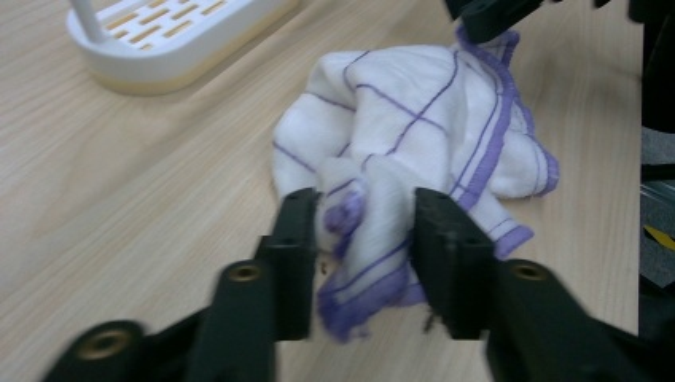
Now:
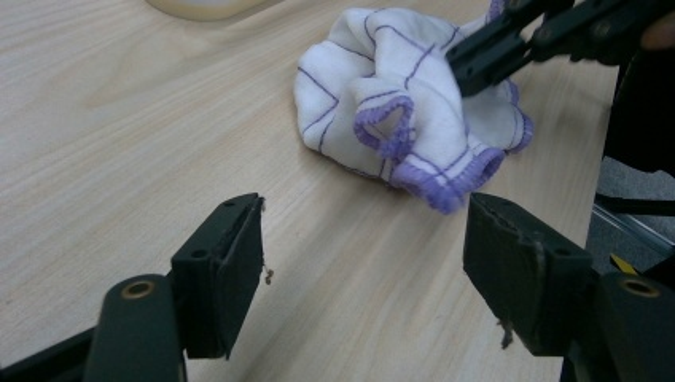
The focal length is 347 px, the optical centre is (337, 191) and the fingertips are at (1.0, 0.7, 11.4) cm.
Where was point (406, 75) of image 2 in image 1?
[383, 153]
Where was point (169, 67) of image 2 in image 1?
[127, 164]
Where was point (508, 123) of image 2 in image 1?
[529, 164]
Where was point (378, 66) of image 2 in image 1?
[352, 142]
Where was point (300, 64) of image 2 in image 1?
[275, 138]
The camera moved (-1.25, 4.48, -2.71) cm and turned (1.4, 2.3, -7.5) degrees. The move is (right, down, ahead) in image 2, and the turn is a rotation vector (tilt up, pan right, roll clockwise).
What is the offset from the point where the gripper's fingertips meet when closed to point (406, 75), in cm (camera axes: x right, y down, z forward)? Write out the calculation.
Same point in image 1: (383, 153)
Lens distortion: small
With the camera's turn undone = (383, 153) rotated by (-1.4, -2.3, 7.5) degrees = (373, 167)
Parallax in y = 167 − 75 = 92 px
Pixels from centre = 167 − 191 = -24 px
Depth = (focal length × move down − pixels from centre × move ahead) ÷ parallax = (347 × 4.48 − (-24) × (-2.71)) ÷ 92 = (1554.56 − 65.04) ÷ 92 = 1489.52 ÷ 92 = 16.2 cm
Right of the camera = (x − centre x) × depth ÷ focal length = (406 − 337) × 16.2 ÷ 347 = 3.2 cm
Down from the camera = (y − centre y) × depth ÷ focal length = (75 − 191) × 16.2 ÷ 347 = -5.4 cm
From the fingertips = (right, down, depth) − fingertips = (3.2, -5.4, 16.2) − (1.0, 0.7, 11.4) = (2.2, -6.1, 4.8) cm
Between the fingers? no
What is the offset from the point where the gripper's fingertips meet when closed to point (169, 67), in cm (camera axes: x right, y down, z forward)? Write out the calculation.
Same point in image 1: (127, 164)
Lens distortion: small
With the camera's turn undone = (127, 164) rotated by (-1.4, -2.3, 7.5) degrees = (113, 143)
Parallax in y = 143 − 67 = 76 px
Pixels from centre = 143 − 191 = -48 px
Depth = (focal length × move down − pixels from centre × move ahead) ÷ parallax = (347 × 4.48 − (-48) × (-2.71)) ÷ 76 = (1554.56 − 130.08) ÷ 76 = 1424.48 ÷ 76 = 18.7 cm
Right of the camera = (x − centre x) × depth ÷ focal length = (169 − 337) × 18.7 ÷ 347 = -9.1 cm
Down from the camera = (y − centre y) × depth ÷ focal length = (67 − 191) × 18.7 ÷ 347 = -6.7 cm
From the fingertips = (right, down, depth) − fingertips = (-9.1, -6.7, 18.7) − (1.0, 0.7, 11.4) = (-10.1, -7.4, 7.3) cm
Between the fingers? no
